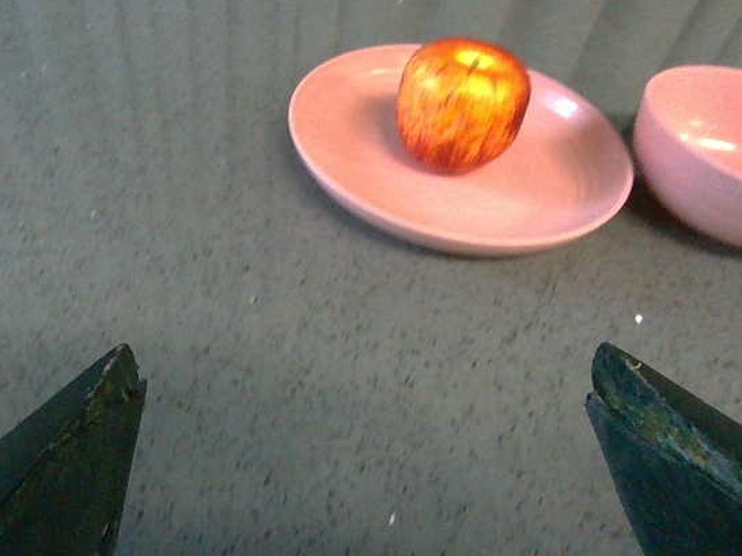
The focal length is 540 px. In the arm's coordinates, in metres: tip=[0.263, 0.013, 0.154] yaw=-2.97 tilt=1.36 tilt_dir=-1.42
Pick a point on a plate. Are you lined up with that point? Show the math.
Plate: at (561, 181)
Going straight down, the gripper lands at: (306, 550)
Error right in the picture ≈ 0.149 m
Error up in the picture ≈ 0.196 m
Picture right, in the arm's axes = (cos(yaw), sin(yaw)) = (cos(-2.97), sin(-2.97)) = (-0.985, -0.171)
Picture up, in the arm's axes = (-sin(yaw), cos(yaw)) = (0.171, -0.985)
Move = error right · picture right + error up · picture up = 0.149 · (-0.985, -0.171) + 0.196 · (0.171, -0.985) = (-0.113, -0.219) m
New position = tip + move = (0.263, 0.013) + (-0.113, -0.219) = (0.150, -0.206) m
Length of the move = √((-0.113)² + (-0.219)²) = 0.246 m
Lined up (within 0.02 m)? 0.246 ≥ 0.02, so no
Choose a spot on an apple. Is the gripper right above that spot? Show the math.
Apple: at (465, 87)
Going straight down, the gripper lands at: (306, 550)
Error right in the picture ≈ 0.073 m
Error up in the picture ≈ 0.188 m
Picture right, in the arm's axes = (cos(yaw), sin(yaw)) = (cos(-2.97), sin(-2.97)) = (-0.985, -0.171)
Picture up, in the arm's axes = (-sin(yaw), cos(yaw)) = (0.171, -0.985)
Move = error right · picture right + error up · picture up = 0.073 · (-0.985, -0.171) + 0.188 · (0.171, -0.985) = (-0.040, -0.198) m
New position = tip + move = (0.263, 0.013) + (-0.040, -0.198) = (0.223, -0.185) m
Length of the move = √((-0.040)² + (-0.198)²) = 0.202 m
Lined up (within 0.02 m)? 0.202 ≥ 0.02, so no
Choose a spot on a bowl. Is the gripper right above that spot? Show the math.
Bowl: at (689, 117)
Going straight down, the gripper lands at: (306, 550)
Error right in the picture ≈ 0.236 m
Error up in the picture ≈ 0.237 m
Picture right, in the arm's axes = (cos(yaw), sin(yaw)) = (cos(-2.97), sin(-2.97)) = (-0.985, -0.171)
Picture up, in the arm's axes = (-sin(yaw), cos(yaw)) = (0.171, -0.985)
Move = error right · picture right + error up · picture up = 0.236 · (-0.985, -0.171) + 0.237 · (0.171, -0.985) = (-0.192, -0.274) m
New position = tip + move = (0.263, 0.013) + (-0.192, -0.274) = (0.071, -0.261) m
Length of the move = √((-0.192)² + (-0.274)²) = 0.335 m
Lined up (within 0.02 m)? 0.335 ≥ 0.02, so no
